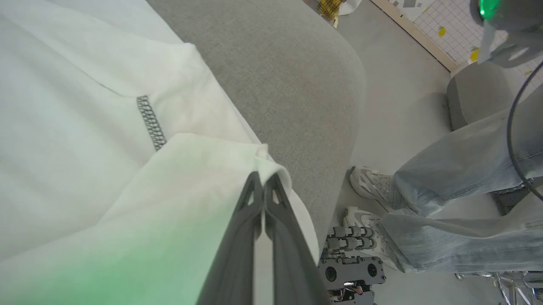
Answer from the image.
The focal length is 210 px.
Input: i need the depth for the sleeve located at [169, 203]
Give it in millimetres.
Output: Roughly 130 millimetres.
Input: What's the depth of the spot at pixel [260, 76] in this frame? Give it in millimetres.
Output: Roughly 213 millimetres.
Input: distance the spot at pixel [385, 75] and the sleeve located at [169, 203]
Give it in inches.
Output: Straight line: 56.1 inches.
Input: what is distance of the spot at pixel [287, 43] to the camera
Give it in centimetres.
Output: 26.1 centimetres or so.
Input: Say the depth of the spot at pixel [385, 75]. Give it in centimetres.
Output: Around 124.1 centimetres.
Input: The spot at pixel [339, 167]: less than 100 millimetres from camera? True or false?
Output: False.
